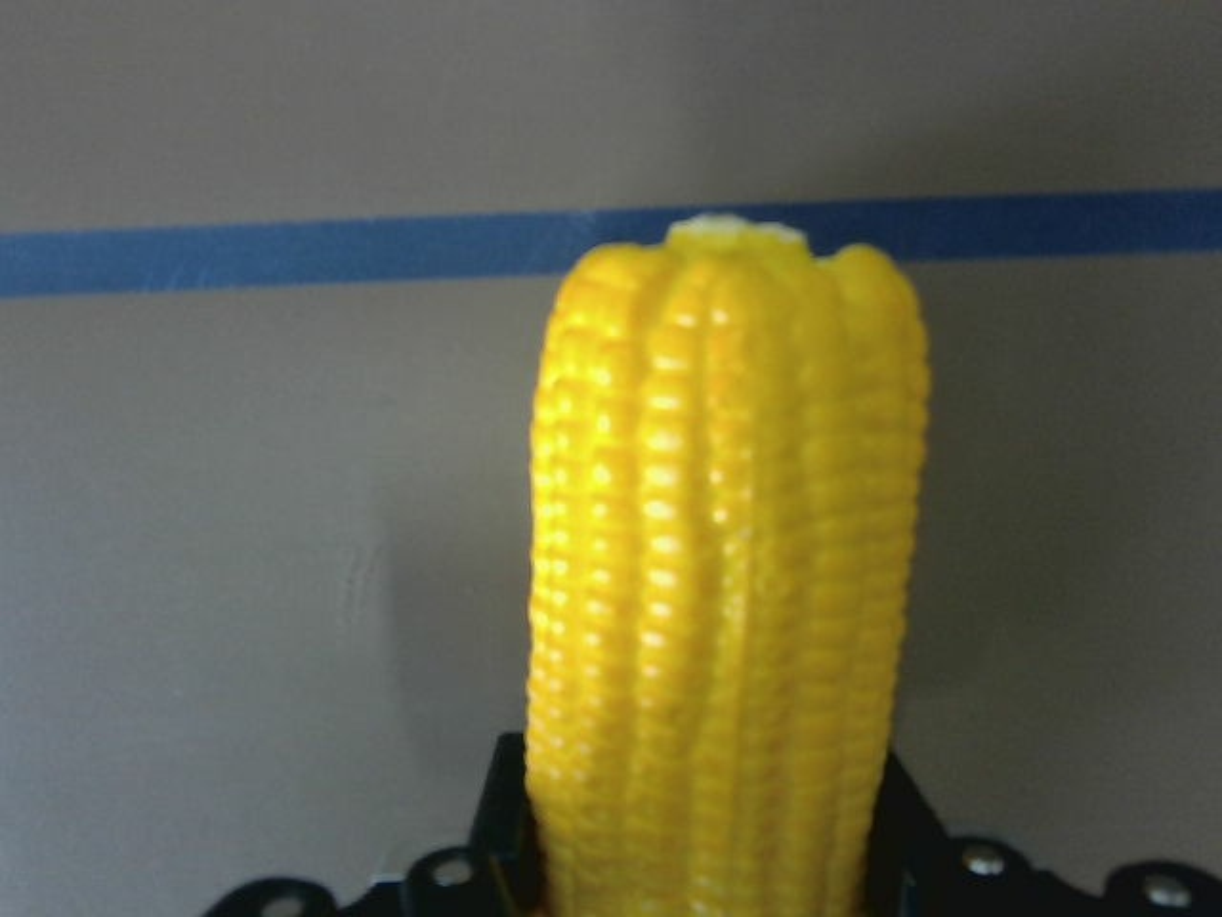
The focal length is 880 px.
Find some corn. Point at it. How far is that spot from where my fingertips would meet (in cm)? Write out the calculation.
Where the fingertips would meet: pixel (684, 778), depth ≈ 16.0 cm
Corn: pixel (728, 434), depth ≈ 9.4 cm
Forward = object depth − fingertip depth = 9.4 − 16.0 = -6.6 cm
Right of the fingertips ≈ 0.0 cm
Down from the fingertips ≈ -6.1 cm
Distance = √(forward² + right² + down²) = √((-6.6)² + 0.0² + (-6.1)²) = 9.0 cm
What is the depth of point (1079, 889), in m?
0.102
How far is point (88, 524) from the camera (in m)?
0.146
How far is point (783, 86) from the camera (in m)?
0.135
